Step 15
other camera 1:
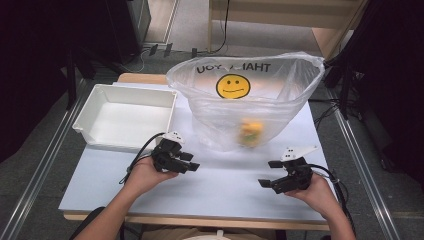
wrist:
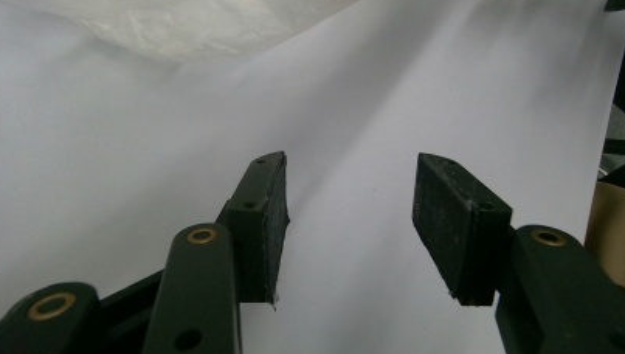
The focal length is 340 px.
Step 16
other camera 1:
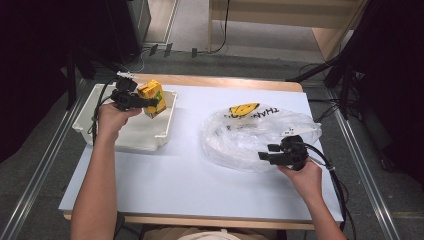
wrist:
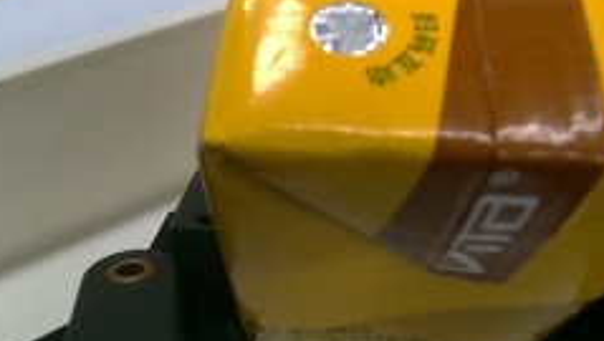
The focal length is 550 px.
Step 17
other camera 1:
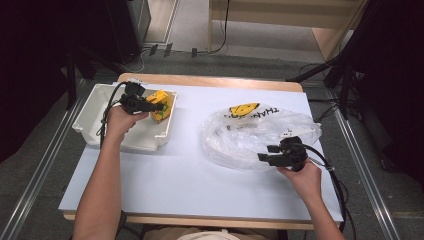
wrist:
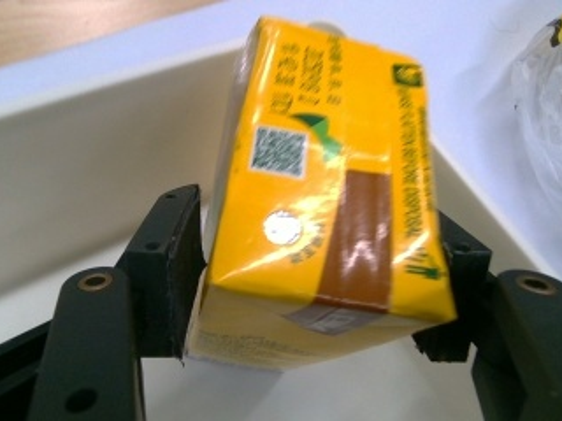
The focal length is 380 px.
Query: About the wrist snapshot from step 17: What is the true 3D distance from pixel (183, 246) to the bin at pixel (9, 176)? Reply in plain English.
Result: About 67 mm.
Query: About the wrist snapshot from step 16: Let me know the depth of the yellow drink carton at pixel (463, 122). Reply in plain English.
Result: Around 45 mm.
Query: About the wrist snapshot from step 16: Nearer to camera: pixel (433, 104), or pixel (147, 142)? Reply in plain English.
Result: Pixel (433, 104).
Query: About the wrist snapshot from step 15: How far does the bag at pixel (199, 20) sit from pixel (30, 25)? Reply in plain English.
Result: The distance is about 81 mm.
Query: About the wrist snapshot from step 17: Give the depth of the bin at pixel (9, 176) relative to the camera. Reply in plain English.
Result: Around 106 mm.
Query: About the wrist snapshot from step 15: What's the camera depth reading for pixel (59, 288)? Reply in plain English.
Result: Maybe 60 mm.
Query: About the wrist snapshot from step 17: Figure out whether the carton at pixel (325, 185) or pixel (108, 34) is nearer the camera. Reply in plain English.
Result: The closer one is the carton at pixel (325, 185).
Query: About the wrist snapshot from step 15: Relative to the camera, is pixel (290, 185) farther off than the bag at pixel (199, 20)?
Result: yes
